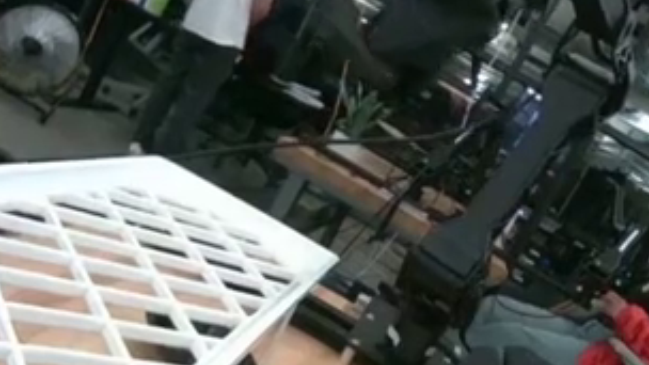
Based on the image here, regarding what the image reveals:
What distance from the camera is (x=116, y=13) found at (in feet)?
14.044

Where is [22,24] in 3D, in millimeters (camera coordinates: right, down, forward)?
(-1512, -788, 3946)

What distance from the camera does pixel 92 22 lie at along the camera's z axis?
170.79 inches

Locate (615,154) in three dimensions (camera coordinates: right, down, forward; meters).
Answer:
(1.759, -0.179, 4.009)

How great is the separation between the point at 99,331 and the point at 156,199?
0.576 feet

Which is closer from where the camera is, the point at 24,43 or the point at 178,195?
the point at 178,195

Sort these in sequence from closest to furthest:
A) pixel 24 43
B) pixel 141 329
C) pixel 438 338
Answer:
pixel 141 329 < pixel 438 338 < pixel 24 43

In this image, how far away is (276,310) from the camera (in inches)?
13.78

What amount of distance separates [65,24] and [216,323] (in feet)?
13.141

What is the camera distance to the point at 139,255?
31.5 cm

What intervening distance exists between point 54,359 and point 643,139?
13.906 ft

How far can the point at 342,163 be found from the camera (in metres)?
2.113

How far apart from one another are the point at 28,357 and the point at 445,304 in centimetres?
56.8

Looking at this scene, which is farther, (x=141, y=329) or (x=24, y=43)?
(x=24, y=43)

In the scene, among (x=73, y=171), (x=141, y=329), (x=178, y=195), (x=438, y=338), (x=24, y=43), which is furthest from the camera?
(x=24, y=43)

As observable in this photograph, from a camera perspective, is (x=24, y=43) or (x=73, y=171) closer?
(x=73, y=171)

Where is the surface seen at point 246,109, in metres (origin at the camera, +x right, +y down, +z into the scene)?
(-0.426, -0.406, 4.193)

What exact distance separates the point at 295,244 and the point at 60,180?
0.495 ft

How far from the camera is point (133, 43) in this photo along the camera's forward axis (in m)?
4.268

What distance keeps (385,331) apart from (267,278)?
1.264 ft

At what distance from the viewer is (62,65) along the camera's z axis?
157.67 inches

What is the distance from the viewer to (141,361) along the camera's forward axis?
245mm

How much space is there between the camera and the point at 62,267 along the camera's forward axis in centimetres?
29.4
